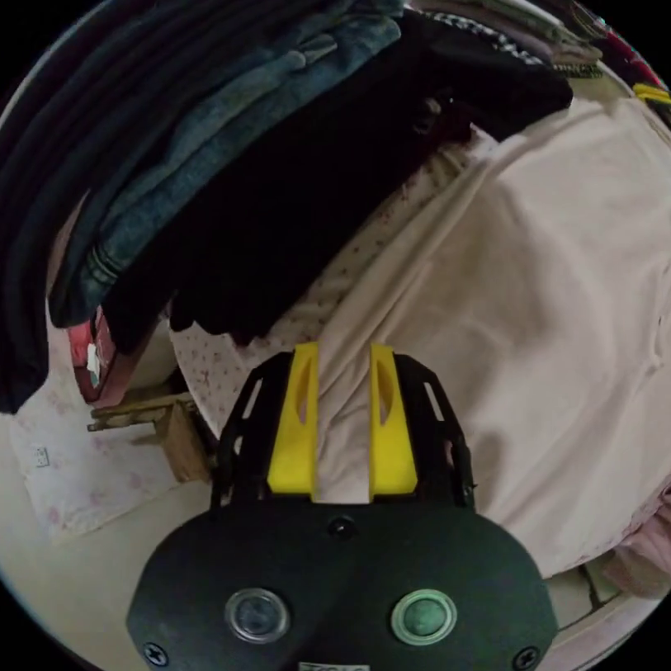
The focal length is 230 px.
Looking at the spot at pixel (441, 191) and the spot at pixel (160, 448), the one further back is the spot at pixel (160, 448).
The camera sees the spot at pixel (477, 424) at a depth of 205 mm.
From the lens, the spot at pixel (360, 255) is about 252 mm away.
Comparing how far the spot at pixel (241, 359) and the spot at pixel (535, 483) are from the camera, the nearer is the spot at pixel (535, 483).
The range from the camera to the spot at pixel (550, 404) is 174 mm.
